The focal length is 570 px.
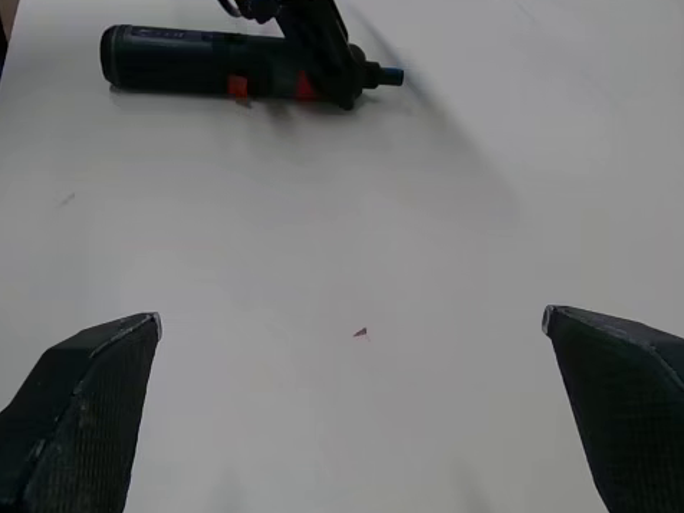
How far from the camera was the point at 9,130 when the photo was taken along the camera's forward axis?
28.8 centimetres

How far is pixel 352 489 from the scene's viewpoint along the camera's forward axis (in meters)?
0.189

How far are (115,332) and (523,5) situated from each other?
487mm

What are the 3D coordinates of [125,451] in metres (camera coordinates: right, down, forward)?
(-0.032, 0.029, 0.081)

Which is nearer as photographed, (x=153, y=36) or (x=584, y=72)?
(x=153, y=36)

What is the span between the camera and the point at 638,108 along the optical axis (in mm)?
391

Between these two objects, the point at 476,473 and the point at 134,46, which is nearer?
the point at 476,473

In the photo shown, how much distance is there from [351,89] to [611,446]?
0.282 m

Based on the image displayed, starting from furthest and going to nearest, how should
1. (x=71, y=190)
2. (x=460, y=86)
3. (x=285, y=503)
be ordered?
(x=460, y=86) → (x=71, y=190) → (x=285, y=503)

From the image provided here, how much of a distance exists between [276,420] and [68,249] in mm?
123

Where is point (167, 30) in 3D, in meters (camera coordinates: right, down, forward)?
(-0.099, -0.128, 0.317)

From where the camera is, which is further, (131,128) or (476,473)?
(131,128)

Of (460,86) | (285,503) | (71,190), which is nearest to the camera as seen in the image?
(285,503)

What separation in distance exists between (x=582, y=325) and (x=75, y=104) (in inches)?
11.98

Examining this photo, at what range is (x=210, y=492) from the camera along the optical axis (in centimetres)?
18.0

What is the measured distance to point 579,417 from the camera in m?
0.094

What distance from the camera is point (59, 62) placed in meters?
0.335

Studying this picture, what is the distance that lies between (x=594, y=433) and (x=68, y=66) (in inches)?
13.80

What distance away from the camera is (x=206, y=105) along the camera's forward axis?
0.325 m

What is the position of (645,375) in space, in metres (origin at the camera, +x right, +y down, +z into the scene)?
(0.040, 0.016, 0.077)

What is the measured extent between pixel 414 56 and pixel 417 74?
0.075ft

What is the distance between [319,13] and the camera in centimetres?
30.6

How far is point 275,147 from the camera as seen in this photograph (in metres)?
0.309
